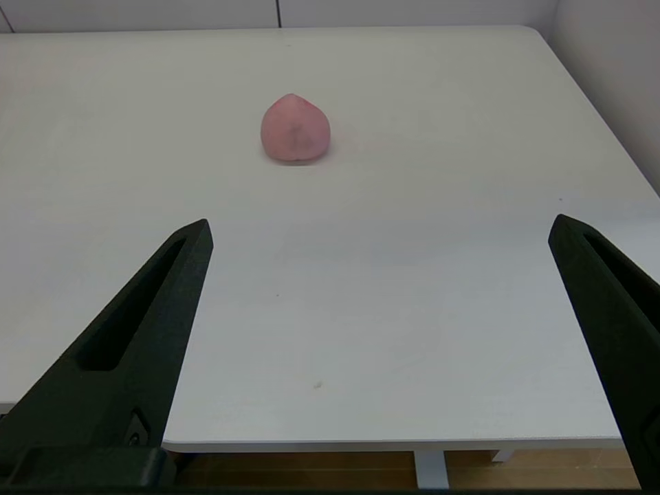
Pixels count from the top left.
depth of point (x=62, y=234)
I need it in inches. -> 14.0 in
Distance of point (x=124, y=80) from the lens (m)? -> 0.547 m
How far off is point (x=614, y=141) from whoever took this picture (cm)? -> 42.3 cm
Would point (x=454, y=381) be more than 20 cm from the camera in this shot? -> yes
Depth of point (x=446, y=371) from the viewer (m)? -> 0.261 m
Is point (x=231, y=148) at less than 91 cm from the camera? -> yes
